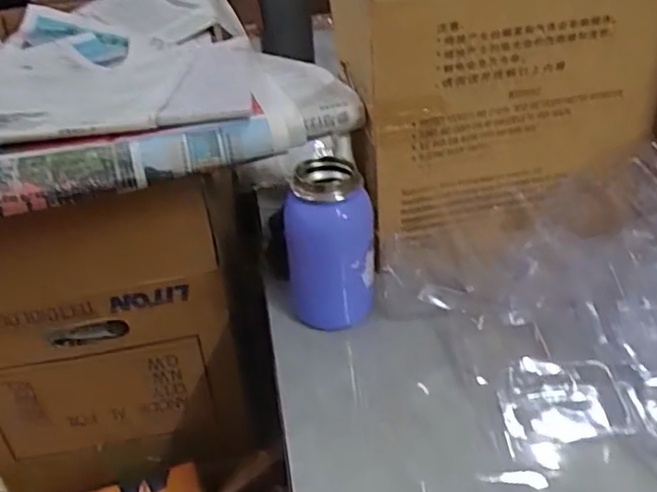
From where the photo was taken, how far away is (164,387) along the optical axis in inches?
30.19

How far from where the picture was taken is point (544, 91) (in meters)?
0.570

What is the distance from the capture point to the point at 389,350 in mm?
552

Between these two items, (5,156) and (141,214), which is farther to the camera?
(141,214)

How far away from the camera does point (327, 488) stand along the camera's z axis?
0.433 meters

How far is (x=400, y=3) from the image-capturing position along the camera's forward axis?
1.624ft

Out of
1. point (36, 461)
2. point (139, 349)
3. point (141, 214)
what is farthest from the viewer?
point (36, 461)

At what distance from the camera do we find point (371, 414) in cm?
49.4

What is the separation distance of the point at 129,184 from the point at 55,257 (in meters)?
0.153

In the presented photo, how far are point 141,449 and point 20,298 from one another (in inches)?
11.74

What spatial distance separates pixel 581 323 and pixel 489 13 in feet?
0.858

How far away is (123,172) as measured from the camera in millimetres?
511

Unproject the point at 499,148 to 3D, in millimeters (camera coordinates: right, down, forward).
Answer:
(159, -91, 592)

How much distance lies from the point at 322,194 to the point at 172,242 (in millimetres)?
204

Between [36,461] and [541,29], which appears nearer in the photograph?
[541,29]

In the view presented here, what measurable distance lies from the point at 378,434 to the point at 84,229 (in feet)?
1.090

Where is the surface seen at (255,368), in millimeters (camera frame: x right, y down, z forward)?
(-102, 172, 893)

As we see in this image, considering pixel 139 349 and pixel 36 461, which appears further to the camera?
pixel 36 461

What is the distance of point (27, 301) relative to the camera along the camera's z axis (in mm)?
652

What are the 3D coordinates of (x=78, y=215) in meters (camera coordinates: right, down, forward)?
(-0.230, -0.028, 0.584)

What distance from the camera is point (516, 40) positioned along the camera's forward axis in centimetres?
53.7

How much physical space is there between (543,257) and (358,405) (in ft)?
0.697

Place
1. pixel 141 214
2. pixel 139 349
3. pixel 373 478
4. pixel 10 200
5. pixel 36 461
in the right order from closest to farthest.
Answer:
pixel 373 478
pixel 10 200
pixel 141 214
pixel 139 349
pixel 36 461
